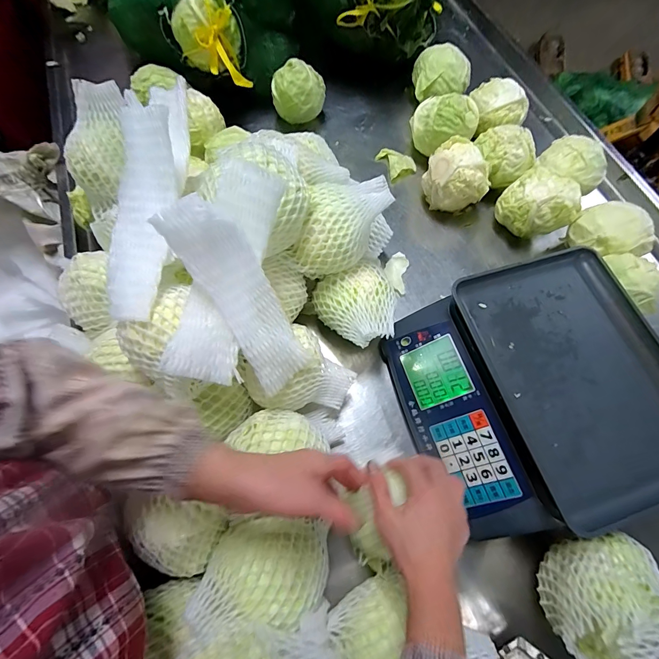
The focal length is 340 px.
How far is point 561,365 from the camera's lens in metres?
0.46

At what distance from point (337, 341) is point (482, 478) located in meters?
0.29

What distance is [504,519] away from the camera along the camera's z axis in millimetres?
429

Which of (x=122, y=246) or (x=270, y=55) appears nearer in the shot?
(x=122, y=246)

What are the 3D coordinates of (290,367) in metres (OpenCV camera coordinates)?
(-0.049, 0.048, 0.431)

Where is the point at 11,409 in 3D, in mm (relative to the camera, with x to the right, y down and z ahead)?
(-218, 55, 235)

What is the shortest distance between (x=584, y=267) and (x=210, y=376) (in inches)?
21.08

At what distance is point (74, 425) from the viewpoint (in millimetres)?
260

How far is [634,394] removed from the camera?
0.44 meters

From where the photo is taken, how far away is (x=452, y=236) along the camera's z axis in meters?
0.68

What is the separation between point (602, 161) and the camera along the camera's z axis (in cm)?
62.4

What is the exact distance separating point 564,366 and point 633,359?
0.318 ft

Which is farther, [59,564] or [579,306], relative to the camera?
[579,306]

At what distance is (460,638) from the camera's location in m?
0.28

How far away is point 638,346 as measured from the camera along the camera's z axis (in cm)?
46.4

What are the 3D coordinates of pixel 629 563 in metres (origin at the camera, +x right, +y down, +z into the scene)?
(0.331, 0.258, 0.377)

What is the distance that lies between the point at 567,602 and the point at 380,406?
1.003ft

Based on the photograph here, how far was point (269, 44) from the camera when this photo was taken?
0.68 meters

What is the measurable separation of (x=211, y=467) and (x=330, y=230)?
0.31m

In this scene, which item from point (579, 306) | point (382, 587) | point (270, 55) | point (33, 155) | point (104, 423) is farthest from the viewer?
point (270, 55)

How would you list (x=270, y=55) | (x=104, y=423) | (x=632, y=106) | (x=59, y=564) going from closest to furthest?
1. (x=59, y=564)
2. (x=104, y=423)
3. (x=270, y=55)
4. (x=632, y=106)

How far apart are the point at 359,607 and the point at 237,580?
0.14 m
